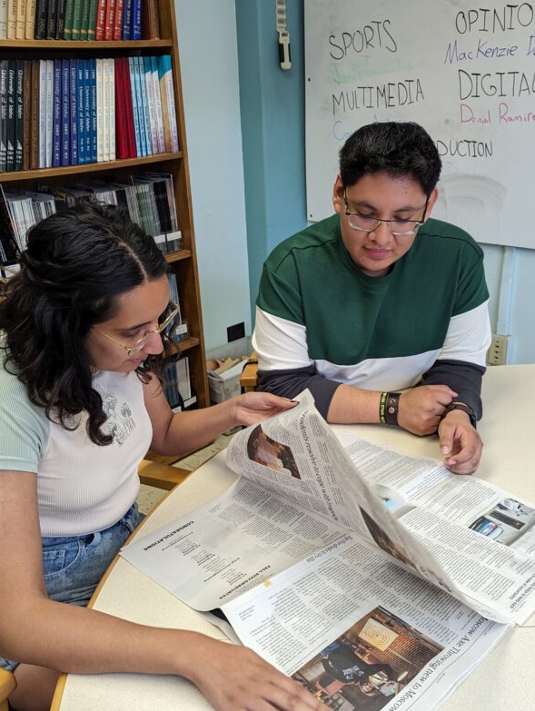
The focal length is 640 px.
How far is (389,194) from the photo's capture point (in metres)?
1.22

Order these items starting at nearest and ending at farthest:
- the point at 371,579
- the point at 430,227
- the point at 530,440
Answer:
the point at 371,579, the point at 530,440, the point at 430,227

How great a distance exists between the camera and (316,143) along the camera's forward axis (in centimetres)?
281

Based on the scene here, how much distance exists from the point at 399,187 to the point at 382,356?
390 mm

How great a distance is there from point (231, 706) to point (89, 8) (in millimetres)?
2055

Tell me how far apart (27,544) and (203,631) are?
0.24 meters

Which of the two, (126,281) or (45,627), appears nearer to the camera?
(45,627)

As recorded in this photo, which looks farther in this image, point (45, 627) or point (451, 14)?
point (451, 14)

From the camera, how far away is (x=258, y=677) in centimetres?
68

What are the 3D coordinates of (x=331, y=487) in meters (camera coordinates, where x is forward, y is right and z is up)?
(0.88, 0.09, -0.18)

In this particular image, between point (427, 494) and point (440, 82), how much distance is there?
184 cm

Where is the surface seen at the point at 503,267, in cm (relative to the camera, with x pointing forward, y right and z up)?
(240, 89, 33)

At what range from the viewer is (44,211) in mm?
2072

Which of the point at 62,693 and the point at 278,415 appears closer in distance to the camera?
the point at 62,693

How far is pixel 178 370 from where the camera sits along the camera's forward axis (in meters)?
2.61

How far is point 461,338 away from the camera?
54.7 inches

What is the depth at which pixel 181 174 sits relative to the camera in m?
2.36

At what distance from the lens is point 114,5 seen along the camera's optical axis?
6.79ft

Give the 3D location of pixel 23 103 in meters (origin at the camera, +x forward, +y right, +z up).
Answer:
(1.94, -0.74, 0.76)

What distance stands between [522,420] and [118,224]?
848 mm

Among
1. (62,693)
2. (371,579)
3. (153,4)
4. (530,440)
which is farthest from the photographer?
(153,4)

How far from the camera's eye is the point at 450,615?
78 cm

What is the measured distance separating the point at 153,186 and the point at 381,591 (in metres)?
1.86
